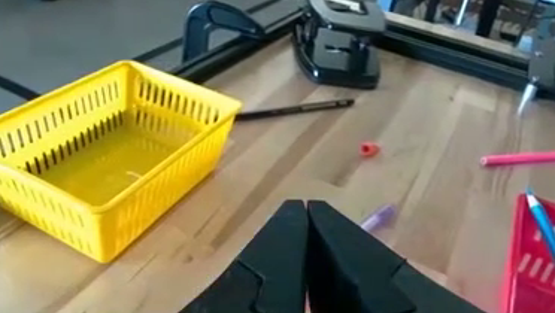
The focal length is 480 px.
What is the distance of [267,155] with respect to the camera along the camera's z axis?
40.3cm

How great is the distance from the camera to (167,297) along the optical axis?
27.2 centimetres

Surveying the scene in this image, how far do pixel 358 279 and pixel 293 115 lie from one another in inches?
15.79

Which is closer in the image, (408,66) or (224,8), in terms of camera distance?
(224,8)

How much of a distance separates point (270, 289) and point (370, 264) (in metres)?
0.017

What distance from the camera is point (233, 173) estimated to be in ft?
1.236

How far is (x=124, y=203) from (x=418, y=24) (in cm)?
59.7

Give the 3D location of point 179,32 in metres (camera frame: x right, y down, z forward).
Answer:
(-0.592, -0.755, 2.892)

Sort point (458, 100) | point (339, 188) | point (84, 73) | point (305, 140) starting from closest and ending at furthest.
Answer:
point (339, 188) → point (305, 140) → point (458, 100) → point (84, 73)

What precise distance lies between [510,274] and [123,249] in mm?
224

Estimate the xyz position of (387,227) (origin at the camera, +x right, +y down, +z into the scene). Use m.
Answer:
(0.079, 0.051, 0.351)

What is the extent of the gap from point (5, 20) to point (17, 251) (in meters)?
2.923

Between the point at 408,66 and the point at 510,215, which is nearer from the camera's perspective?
the point at 510,215

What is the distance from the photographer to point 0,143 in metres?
0.298

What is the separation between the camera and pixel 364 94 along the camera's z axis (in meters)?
0.527

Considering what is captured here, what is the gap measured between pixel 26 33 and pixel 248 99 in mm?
2583

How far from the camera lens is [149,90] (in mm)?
384

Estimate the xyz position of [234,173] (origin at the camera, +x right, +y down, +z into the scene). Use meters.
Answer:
(-0.033, 0.013, 0.377)

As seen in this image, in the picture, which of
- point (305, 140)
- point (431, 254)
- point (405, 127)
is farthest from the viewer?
point (405, 127)

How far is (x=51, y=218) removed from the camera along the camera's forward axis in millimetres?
275

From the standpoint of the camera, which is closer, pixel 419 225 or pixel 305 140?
pixel 419 225

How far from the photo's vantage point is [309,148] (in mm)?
422

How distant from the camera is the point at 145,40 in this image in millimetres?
2719
